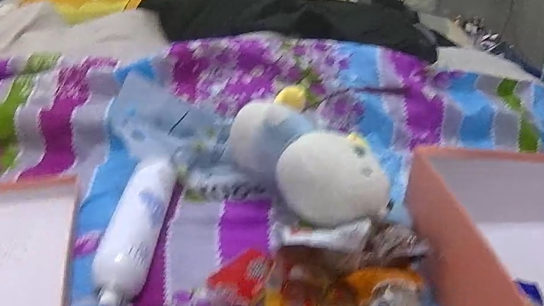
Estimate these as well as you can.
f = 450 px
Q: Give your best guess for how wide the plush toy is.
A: I'd say 0.099 meters.
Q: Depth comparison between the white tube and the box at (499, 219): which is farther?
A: The box, it's more distant.
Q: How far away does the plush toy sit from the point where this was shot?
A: Close to 0.472 meters.
